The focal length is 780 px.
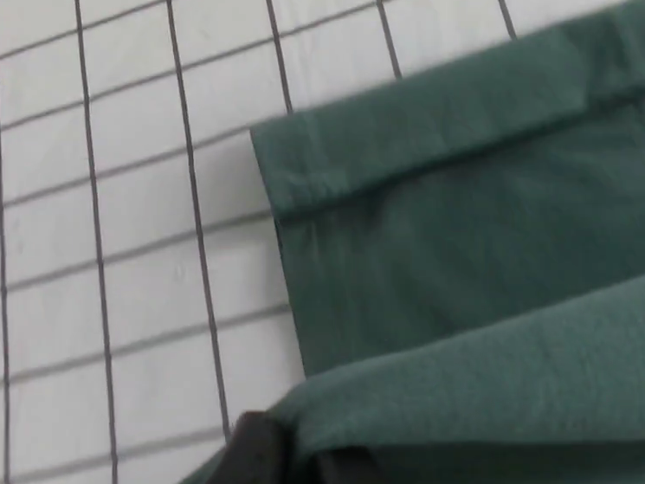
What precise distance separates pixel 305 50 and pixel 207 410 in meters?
0.163

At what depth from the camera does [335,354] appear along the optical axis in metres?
0.297

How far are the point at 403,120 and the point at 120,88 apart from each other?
0.139 m

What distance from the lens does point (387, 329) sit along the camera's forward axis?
0.968 ft

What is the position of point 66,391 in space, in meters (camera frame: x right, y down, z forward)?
(-0.107, 0.063, 0.320)

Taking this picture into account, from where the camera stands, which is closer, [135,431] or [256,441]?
[256,441]

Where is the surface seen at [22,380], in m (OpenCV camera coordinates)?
(-0.128, 0.059, 0.326)

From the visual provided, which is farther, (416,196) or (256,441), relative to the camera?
(416,196)

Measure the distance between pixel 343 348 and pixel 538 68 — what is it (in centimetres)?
13.3

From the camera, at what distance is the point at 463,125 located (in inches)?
12.36

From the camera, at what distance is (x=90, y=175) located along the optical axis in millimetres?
356

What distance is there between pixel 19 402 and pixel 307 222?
0.144 metres

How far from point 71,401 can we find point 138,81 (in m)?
0.151

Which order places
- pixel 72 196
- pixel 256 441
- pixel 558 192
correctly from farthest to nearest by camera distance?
pixel 72 196 > pixel 558 192 > pixel 256 441

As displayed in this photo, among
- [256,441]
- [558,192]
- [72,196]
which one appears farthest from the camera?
[72,196]

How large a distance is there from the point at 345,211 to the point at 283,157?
3.7 cm

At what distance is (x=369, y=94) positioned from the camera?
32.7cm

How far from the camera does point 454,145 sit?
0.312m

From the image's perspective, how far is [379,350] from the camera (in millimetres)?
293

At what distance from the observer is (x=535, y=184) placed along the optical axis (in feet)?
0.986

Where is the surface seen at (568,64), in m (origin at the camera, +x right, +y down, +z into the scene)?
(0.094, -0.068, 0.312)

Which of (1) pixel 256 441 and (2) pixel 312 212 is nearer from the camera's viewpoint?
(1) pixel 256 441

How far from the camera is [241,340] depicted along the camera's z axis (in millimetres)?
309
